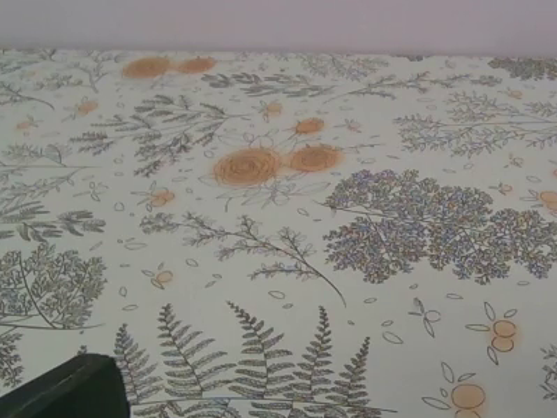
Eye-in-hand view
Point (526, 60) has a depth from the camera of 43.0 cm.
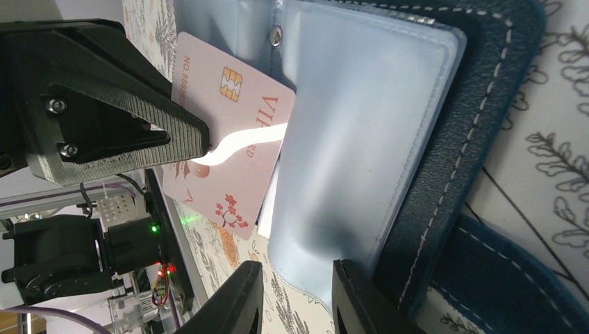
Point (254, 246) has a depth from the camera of 16.8 cm.
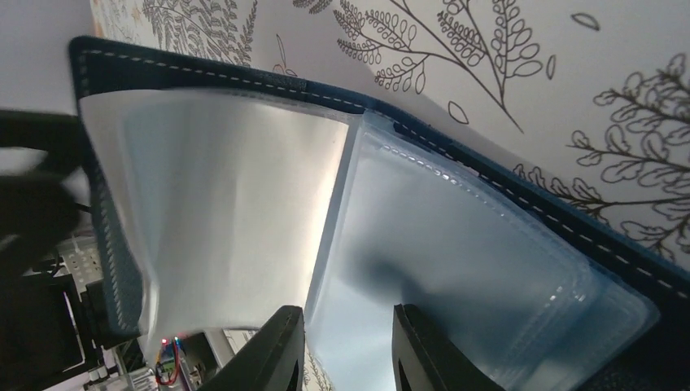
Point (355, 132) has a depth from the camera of 9.7 cm.
